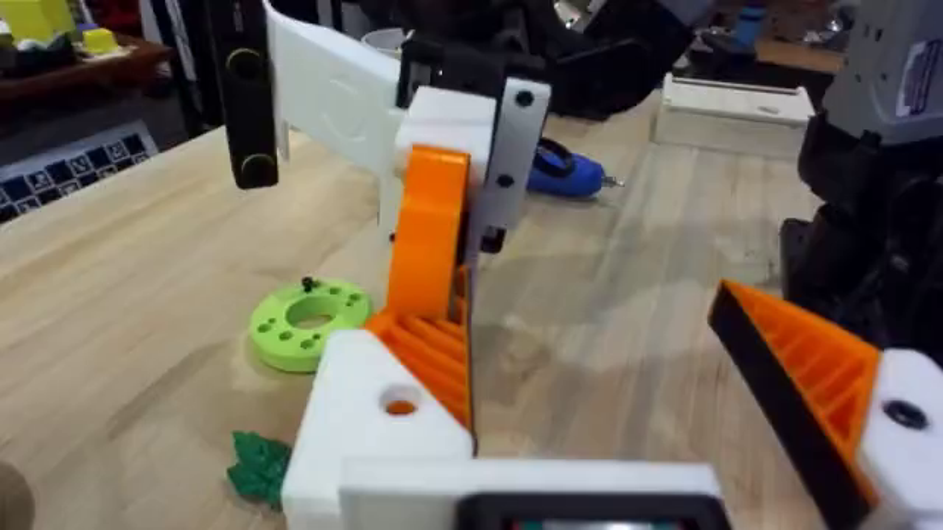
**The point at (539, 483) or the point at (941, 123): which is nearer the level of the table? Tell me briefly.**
Of the point at (539, 483) and the point at (941, 123), the point at (941, 123) is lower.

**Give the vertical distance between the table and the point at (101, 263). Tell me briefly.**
The point at (101, 263) is 0.0 in above the table.

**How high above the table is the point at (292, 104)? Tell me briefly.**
Relative to the table, the height of the point at (292, 104) is 7.2 in.

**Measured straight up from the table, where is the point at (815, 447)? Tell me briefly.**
Measured up from the table, the point at (815, 447) is at 7.3 in.

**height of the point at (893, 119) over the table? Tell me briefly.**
Measured up from the table, the point at (893, 119) is at 6.6 in.

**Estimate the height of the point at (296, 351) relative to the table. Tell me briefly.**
Measured up from the table, the point at (296, 351) is at 0.8 in.

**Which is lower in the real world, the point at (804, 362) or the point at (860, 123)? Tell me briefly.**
The one that's lower is the point at (860, 123).

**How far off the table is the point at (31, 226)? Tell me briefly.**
The point at (31, 226) is 0.0 in above the table.

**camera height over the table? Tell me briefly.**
The lens's height over the table is 11.3 in.

